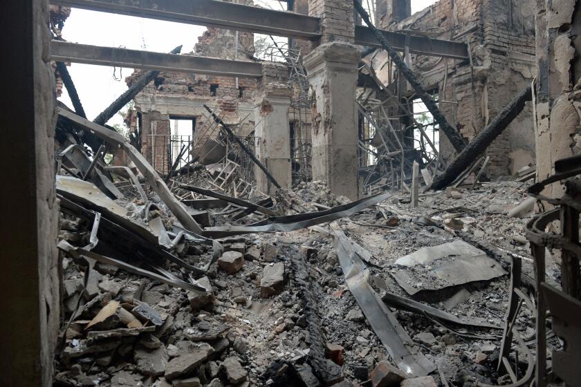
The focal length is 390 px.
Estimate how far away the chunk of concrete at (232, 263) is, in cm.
344.5
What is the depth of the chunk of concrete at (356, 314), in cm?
300.0
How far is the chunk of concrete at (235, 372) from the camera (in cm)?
226.1
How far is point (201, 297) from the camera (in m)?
2.72
